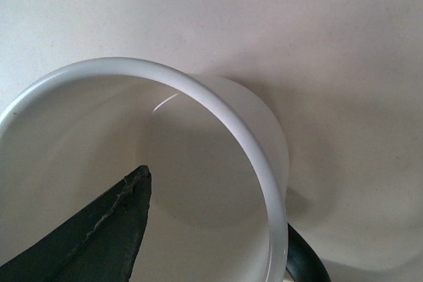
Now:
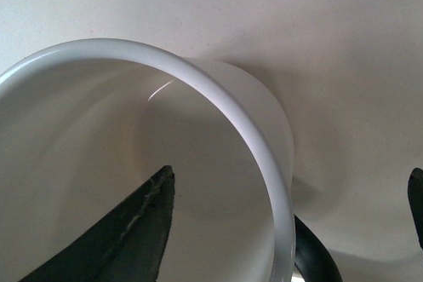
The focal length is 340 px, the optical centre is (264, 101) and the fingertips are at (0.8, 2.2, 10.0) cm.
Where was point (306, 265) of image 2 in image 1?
[299, 272]
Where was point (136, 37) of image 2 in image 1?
[143, 53]
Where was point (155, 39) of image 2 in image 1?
[160, 56]
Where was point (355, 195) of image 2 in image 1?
[346, 206]
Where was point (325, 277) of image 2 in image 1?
[315, 281]
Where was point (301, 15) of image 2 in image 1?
[298, 36]
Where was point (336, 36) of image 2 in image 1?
[330, 56]
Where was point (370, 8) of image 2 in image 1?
[362, 30]
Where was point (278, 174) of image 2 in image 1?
[273, 181]
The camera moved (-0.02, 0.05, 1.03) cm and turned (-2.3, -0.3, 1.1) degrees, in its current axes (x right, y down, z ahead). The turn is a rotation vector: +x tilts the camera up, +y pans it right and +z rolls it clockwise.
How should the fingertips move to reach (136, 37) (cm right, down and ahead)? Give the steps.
Same point in image 1: (143, 53)
Lens distortion: small
Without the rotation = (143, 53) rotated by (2.3, 0.3, -1.1) degrees = (143, 41)
Parallax in x = 143 - 136 = 7 px, too small to triangulate
Depth ≈ 16.5 cm
Right of the camera = (x - centre x) · depth / focal length = (136 - 264) · 16.5 / 340 = -6.2 cm
Down from the camera = (y - centre y) · depth / focal length = (37 - 101) · 16.5 / 340 = -3.1 cm
From the fingertips = (right, down, depth) - fingertips = (-6.2, -3.1, 16.5) - (0.8, 2.2, 10.0) = (-7.0, -5.3, 6.5) cm
Between the fingers? no
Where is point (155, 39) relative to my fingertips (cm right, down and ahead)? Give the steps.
Same point in image 1: (160, 56)
Lens distortion: small
Without the rotation = (160, 56) rotated by (2.3, 0.3, -1.1) degrees = (160, 44)
Parallax in x = 160 - 155 = 5 px, too small to triangulate
Depth ≈ 16.4 cm
Right of the camera = (x - centre x) · depth / focal length = (155 - 264) · 16.4 / 340 = -5.3 cm
Down from the camera = (y - centre y) · depth / focal length = (39 - 101) · 16.4 / 340 = -3.0 cm
From the fingertips = (right, down, depth) - fingertips = (-5.3, -3.0, 16.4) - (0.8, 2.2, 10.0) = (-6.1, -5.2, 6.4) cm
Between the fingers? no
